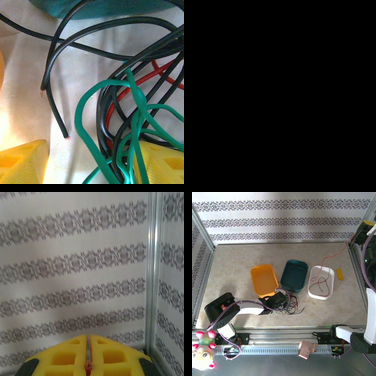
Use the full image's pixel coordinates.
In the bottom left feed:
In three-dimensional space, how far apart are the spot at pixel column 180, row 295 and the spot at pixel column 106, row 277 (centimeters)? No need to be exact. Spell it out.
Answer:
Twenty-five centimetres
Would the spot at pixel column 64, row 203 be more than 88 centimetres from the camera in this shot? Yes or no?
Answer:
No
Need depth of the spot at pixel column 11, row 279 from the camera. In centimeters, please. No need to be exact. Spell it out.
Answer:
Fifty-three centimetres
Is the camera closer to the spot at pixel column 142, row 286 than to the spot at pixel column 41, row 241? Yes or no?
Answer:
No
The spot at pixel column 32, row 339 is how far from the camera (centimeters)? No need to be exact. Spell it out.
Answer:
Sixty-five centimetres
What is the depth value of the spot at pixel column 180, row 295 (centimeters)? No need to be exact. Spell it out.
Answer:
Forty-six centimetres
